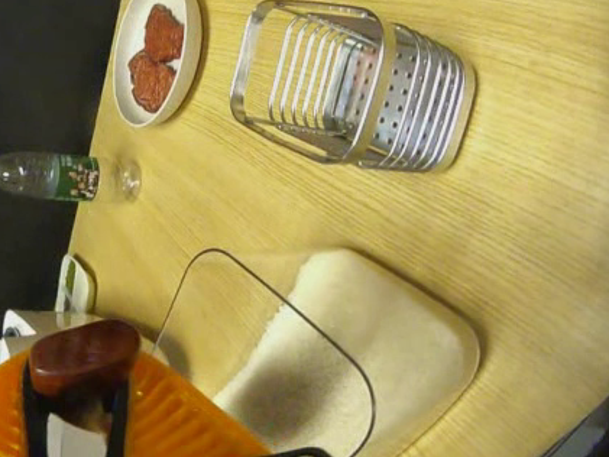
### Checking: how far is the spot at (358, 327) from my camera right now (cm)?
Close to 28.7 centimetres.

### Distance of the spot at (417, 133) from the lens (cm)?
About 23.5 centimetres.

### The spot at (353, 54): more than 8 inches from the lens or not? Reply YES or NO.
YES

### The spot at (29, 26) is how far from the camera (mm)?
Roughly 585 millimetres from the viewpoint.

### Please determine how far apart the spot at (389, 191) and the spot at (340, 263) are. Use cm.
~6.0 centimetres

